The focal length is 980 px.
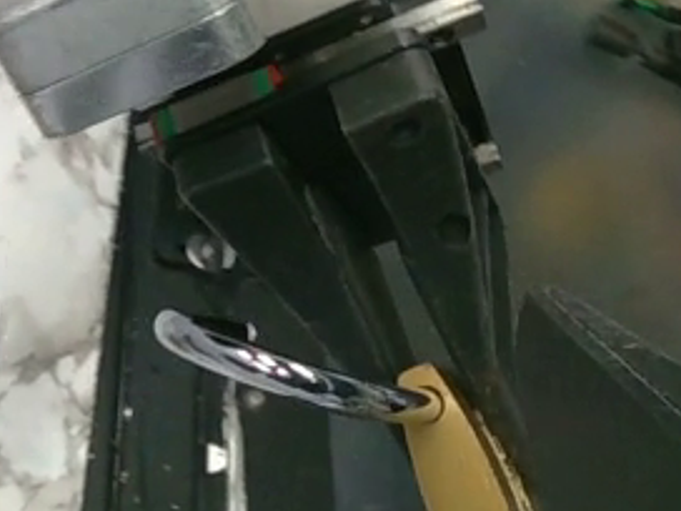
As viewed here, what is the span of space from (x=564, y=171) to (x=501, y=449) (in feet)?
1.885

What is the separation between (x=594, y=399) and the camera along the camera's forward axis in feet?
0.383

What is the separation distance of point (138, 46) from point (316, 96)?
57 mm

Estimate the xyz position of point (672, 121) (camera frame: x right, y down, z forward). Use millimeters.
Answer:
(293, -120, 876)

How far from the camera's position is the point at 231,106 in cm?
20.5

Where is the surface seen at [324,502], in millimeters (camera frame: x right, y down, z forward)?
(-10, 138, 564)

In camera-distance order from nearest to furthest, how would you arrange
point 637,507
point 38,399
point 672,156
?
point 637,507, point 38,399, point 672,156

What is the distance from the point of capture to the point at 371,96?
19.7 centimetres

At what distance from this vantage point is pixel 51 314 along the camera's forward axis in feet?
1.818

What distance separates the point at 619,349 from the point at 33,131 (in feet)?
1.805

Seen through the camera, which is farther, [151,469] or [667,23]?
[667,23]

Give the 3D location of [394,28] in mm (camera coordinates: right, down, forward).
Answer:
(11, -47, 202)

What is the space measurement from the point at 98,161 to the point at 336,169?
0.425m

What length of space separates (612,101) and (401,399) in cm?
69.3

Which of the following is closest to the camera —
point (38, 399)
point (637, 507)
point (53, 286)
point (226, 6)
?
point (637, 507)

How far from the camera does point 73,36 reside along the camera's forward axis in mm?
151

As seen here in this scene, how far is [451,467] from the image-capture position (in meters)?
0.228

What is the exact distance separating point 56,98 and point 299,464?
1.433 ft

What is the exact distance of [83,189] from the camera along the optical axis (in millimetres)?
604

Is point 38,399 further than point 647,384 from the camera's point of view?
Yes

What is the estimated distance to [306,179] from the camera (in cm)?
22.2

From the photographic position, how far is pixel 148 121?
0.213m
